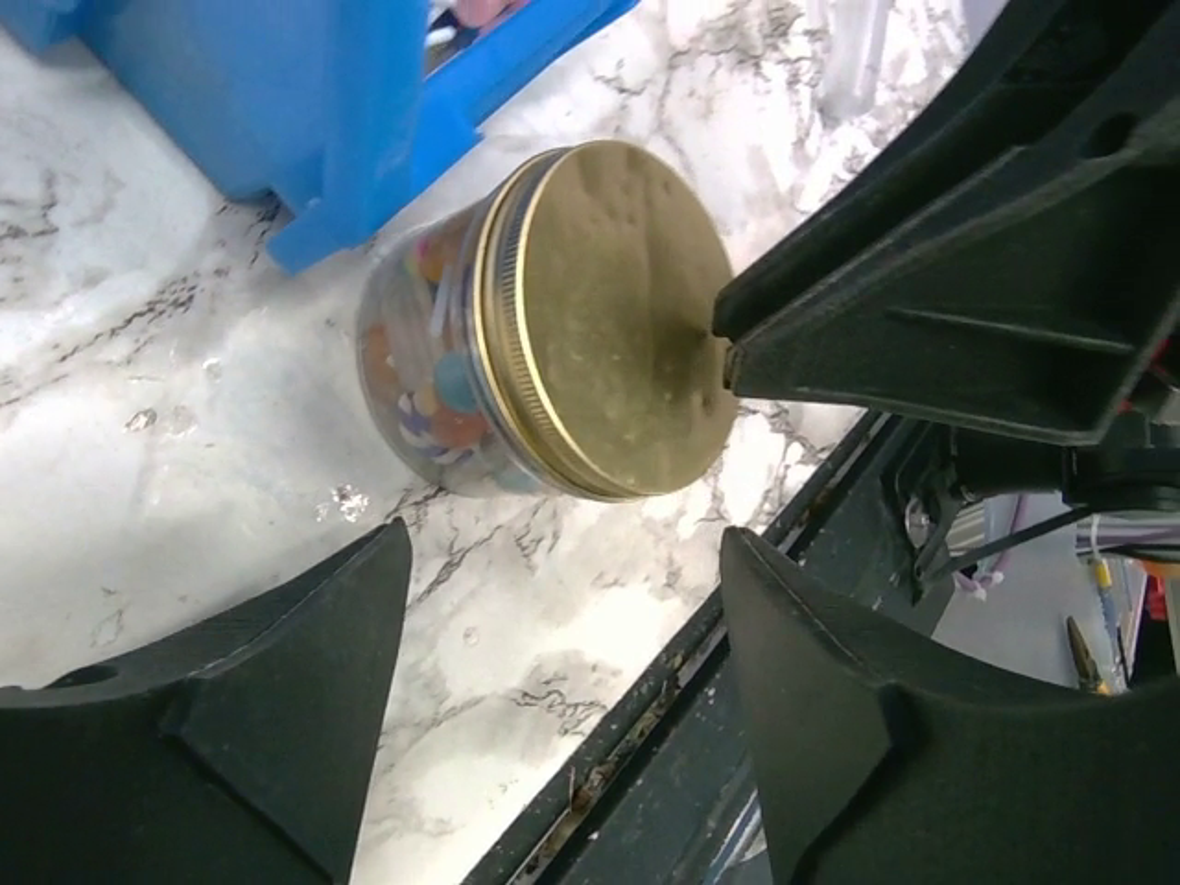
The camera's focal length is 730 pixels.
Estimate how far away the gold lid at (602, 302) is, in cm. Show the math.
Real size ≈ 7.8 cm
Edges: (596, 142), (610, 498)
Size in pixels = √((610 - 596)² + (498 - 142)²) = 356 px
Distance from the camera = focal length × real size / size in pixels = 730 × 7.8 / 356 = 16.0 cm
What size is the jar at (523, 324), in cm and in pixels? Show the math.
Real size ≈ 8.9 cm
Edges: (360, 331), (710, 317)
Size in pixels = √((710 - 360)² + (331 - 317)²) = 350 px
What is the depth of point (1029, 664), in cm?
58.0
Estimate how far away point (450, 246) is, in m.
0.16
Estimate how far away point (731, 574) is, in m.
0.14
